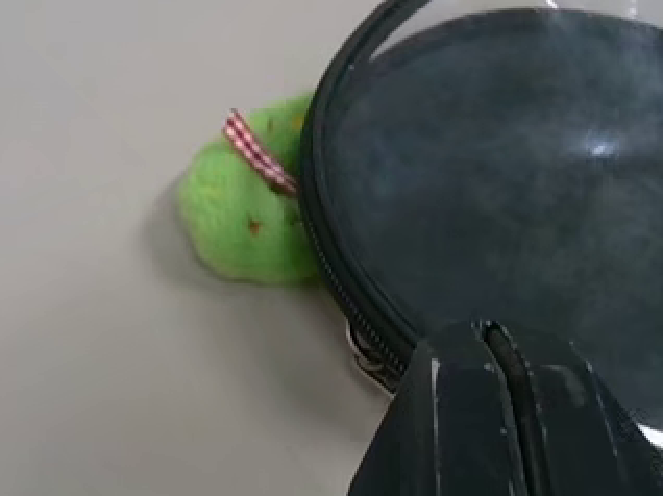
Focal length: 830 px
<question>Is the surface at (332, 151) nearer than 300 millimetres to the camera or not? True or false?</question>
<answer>true</answer>
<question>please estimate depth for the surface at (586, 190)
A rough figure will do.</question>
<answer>214 millimetres</answer>
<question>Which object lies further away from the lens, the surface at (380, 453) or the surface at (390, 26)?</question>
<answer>the surface at (390, 26)</answer>
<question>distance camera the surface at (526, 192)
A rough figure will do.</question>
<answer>212 millimetres</answer>
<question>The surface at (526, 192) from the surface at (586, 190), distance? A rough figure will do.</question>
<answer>17 millimetres</answer>
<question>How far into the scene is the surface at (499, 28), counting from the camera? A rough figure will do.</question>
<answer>236 millimetres</answer>
